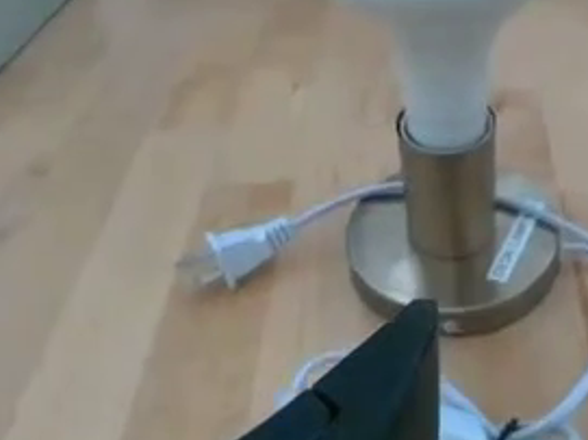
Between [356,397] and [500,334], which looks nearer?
[356,397]

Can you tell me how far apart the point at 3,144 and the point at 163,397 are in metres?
0.226

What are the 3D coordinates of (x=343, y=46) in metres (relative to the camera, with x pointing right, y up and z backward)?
(0.035, 0.118, -0.481)

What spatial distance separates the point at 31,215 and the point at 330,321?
7.16 inches

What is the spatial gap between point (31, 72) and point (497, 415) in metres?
0.397

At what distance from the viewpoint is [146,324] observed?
0.336 meters

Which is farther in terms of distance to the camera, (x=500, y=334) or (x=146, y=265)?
(x=146, y=265)

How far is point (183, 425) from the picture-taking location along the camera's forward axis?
0.964 ft

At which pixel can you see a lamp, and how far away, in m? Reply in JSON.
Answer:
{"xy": [437, 20], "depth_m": 0.198}

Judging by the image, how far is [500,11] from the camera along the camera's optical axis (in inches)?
7.74

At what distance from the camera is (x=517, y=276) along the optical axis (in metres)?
0.290

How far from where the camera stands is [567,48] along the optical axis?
439 mm

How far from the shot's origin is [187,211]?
0.386 metres

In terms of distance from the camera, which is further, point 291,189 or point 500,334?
point 291,189

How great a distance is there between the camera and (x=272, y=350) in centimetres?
31.1

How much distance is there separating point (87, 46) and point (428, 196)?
339mm

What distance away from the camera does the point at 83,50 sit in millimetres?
528

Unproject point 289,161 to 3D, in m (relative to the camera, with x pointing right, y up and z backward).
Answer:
(-0.001, 0.033, -0.402)
